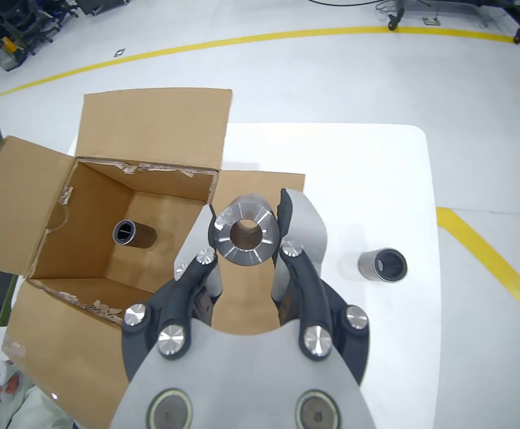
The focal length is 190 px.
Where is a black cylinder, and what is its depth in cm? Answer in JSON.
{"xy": [128, 232], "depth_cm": 39.8}
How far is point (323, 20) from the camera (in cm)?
150.3
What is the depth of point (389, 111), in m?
1.104
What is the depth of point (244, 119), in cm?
128.9
